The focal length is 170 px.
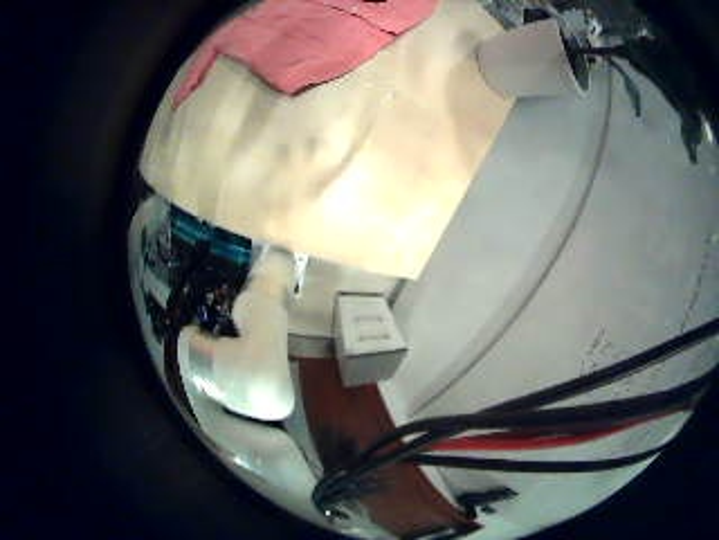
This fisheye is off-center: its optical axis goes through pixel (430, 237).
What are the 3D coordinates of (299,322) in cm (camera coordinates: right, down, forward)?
(-107.2, 69.4, 105.9)

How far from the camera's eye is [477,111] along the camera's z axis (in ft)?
1.086

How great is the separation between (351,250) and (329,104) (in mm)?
283

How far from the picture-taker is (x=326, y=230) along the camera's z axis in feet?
0.971

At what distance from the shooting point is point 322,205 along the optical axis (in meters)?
0.273

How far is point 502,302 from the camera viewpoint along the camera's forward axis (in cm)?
69.9

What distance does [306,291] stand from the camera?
991mm

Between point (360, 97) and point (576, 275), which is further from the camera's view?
point (576, 275)

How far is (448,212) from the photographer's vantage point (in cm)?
41.9

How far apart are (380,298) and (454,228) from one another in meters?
0.776

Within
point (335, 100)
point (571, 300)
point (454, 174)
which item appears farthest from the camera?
point (571, 300)

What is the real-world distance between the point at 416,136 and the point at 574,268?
687 millimetres

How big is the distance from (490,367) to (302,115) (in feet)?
3.348

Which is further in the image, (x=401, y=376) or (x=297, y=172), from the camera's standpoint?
(x=401, y=376)

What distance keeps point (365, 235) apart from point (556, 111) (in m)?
1.142

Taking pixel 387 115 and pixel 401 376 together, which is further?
pixel 401 376

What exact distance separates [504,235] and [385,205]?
24.84 inches

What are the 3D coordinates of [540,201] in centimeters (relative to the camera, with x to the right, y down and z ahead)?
(49.8, -16.6, 67.6)

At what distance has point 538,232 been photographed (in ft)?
2.152

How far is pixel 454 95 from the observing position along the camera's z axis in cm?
29.2

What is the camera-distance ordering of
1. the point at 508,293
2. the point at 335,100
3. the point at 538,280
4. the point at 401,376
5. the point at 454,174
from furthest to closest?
the point at 401,376, the point at 508,293, the point at 538,280, the point at 454,174, the point at 335,100

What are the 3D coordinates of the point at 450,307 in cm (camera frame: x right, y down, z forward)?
(10.8, 38.7, 90.0)

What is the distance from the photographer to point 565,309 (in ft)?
1.624
